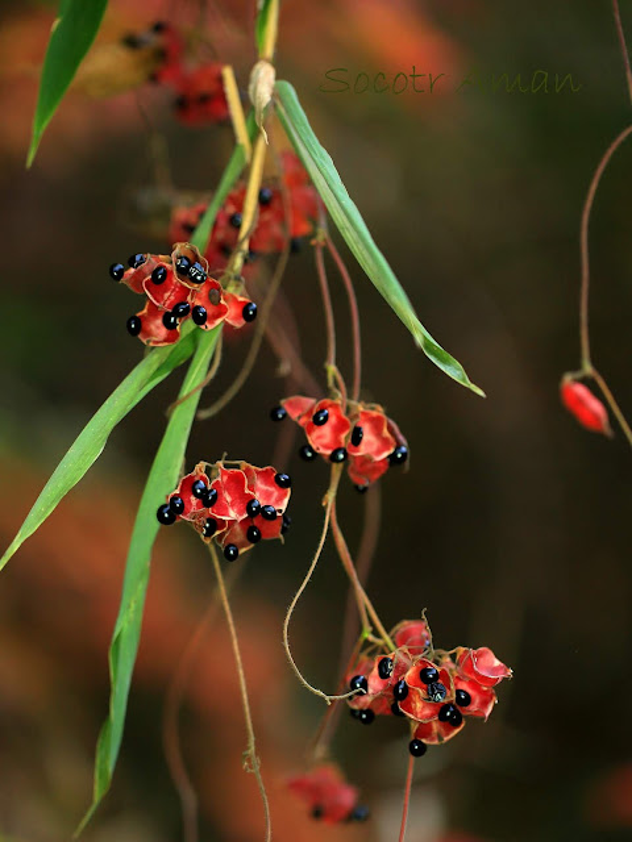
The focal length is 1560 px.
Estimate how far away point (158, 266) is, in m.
0.372
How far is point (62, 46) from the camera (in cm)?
41.8
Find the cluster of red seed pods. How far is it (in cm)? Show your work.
Location: (424, 684)
Opposite edges: (348, 683), (510, 676)
Size in the image = sqrt((510 - 348)^2 + (683 - 676)^2) = 162 px
True size: about 3.9 cm
Distance from the camera = focal length * true size / size in the image = 1560 * 3.9 / 162 = 37.6 cm
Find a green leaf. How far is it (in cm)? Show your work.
Location: (142, 565)
Opposite edges: (79, 829), (210, 332)
Size in the image = sqrt((210 - 79)^2 + (829 - 332)^2) = 514 px
True size: about 12.8 cm
Distance from the camera = focal length * true size / size in the image = 1560 * 12.8 / 514 = 38.8 cm
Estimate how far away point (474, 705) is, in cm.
37.0
